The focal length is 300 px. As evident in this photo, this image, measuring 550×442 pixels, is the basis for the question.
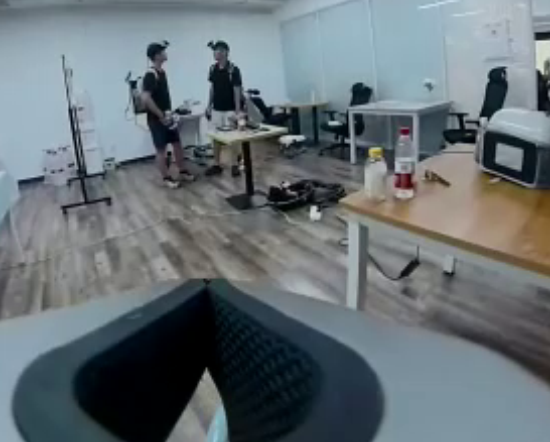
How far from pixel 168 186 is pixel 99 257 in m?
1.693

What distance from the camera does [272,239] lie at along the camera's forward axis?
2454 mm

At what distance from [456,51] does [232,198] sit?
130.30 inches

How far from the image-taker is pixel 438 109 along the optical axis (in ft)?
11.223

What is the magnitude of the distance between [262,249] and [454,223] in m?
1.588

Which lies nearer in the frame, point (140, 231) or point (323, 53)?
point (140, 231)

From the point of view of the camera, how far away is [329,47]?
474.0cm

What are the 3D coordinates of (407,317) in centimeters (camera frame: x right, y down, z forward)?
(68.1, 51.1, 160.4)

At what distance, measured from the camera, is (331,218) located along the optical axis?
270.1 centimetres

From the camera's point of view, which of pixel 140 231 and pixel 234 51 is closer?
pixel 140 231

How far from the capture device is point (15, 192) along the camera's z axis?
191.9 cm

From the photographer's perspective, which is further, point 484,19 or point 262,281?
point 484,19

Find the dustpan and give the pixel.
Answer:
[216,440]

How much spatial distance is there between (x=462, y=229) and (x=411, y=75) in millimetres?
3881

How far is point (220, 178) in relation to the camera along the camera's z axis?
3.898m

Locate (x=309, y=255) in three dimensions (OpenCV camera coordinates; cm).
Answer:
(23.7, 23.9, 220.8)

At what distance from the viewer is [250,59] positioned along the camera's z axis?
543.4cm

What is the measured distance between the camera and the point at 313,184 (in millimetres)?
3095
